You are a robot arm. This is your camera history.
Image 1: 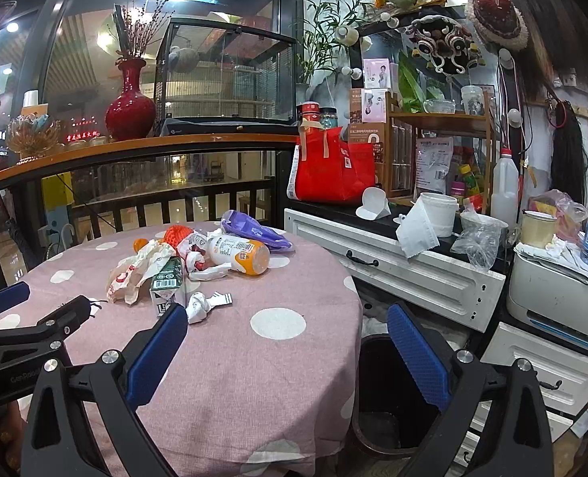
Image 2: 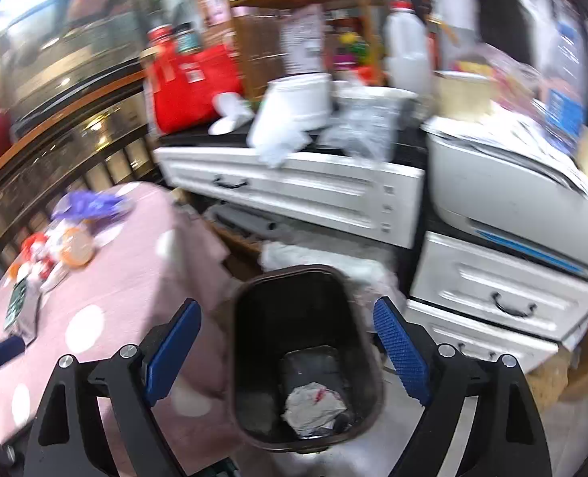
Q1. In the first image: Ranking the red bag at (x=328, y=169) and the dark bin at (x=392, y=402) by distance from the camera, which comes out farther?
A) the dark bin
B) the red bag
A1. B

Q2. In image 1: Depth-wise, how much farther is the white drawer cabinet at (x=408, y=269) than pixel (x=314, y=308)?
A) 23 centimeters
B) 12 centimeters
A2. A

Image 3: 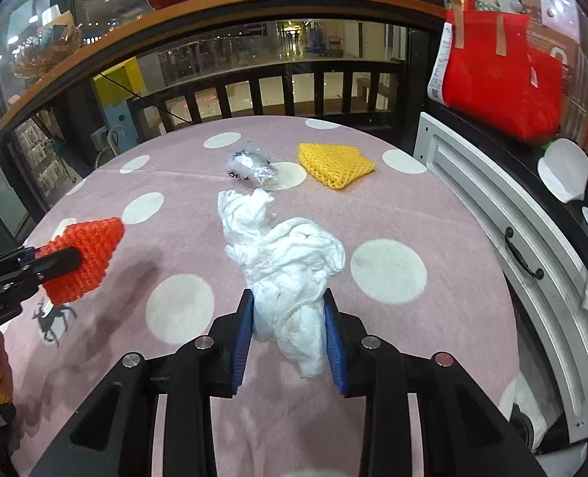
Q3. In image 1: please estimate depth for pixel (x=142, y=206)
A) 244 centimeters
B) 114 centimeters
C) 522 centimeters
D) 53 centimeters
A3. B

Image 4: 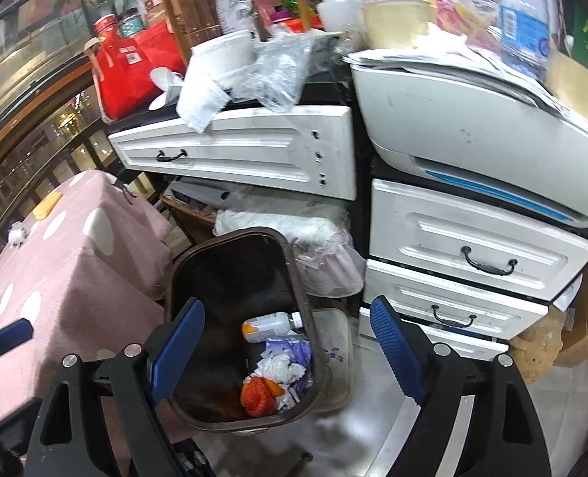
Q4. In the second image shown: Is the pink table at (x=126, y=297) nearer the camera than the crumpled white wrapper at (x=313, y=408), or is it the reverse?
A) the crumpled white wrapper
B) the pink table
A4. B

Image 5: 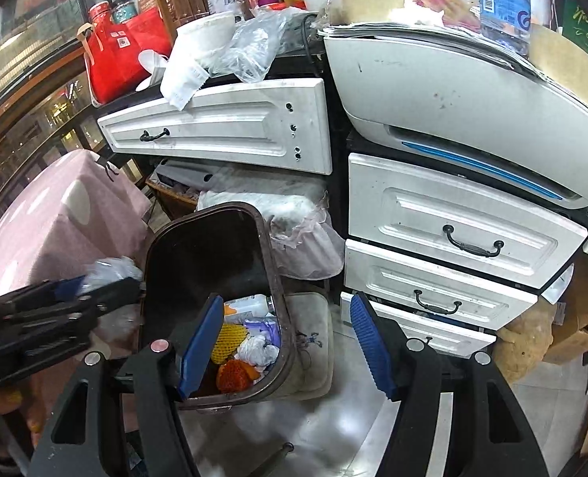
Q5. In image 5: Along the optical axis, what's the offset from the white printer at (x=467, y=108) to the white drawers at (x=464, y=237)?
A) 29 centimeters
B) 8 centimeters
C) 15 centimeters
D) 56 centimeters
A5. C

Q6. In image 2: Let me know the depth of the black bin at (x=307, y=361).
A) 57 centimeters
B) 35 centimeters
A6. A

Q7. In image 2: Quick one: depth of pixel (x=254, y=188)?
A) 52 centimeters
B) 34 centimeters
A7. A

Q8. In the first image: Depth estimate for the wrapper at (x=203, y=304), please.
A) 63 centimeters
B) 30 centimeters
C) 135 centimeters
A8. B

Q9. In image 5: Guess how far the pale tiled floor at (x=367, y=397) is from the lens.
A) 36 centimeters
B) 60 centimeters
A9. B

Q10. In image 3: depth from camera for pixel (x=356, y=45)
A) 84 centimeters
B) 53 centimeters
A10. A

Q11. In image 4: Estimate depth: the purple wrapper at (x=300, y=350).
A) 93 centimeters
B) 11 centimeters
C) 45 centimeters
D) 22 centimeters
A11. C

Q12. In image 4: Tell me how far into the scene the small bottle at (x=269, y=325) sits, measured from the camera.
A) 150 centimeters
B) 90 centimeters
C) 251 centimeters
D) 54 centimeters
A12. D

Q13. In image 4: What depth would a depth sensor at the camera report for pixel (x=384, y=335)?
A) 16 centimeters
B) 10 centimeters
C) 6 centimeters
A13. B

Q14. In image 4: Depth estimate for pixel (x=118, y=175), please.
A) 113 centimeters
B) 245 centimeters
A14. A

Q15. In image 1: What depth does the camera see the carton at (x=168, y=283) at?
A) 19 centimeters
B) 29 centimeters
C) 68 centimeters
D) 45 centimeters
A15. B

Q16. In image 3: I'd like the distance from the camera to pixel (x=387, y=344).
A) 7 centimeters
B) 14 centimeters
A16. A

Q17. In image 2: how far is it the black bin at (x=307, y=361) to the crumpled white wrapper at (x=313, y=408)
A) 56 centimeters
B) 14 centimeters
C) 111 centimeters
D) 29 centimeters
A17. B

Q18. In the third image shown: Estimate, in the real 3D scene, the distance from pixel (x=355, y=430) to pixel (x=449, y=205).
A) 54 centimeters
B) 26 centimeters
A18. B

